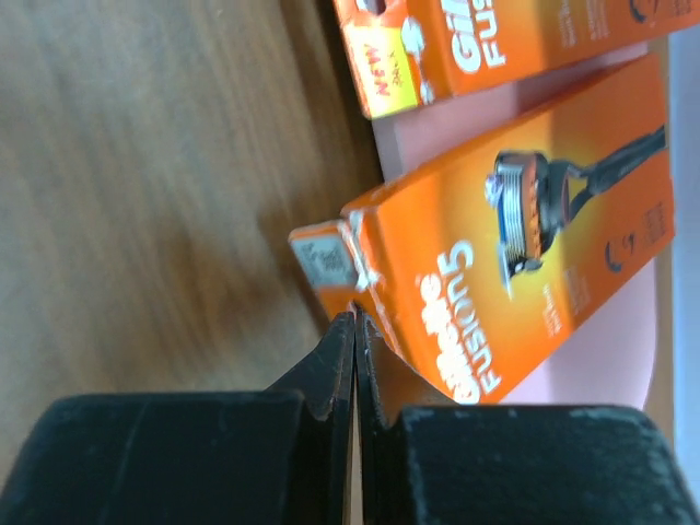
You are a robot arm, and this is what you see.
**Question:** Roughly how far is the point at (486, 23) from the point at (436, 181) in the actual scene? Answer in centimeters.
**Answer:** About 5.9 cm

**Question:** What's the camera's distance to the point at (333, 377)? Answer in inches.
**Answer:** About 3.5 in

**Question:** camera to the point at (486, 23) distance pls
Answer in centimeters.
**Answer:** About 14.9 cm

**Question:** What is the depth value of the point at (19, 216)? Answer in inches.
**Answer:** About 5.2 in

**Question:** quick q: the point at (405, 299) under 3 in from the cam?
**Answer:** No

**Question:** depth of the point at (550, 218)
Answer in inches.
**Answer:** About 7.0 in

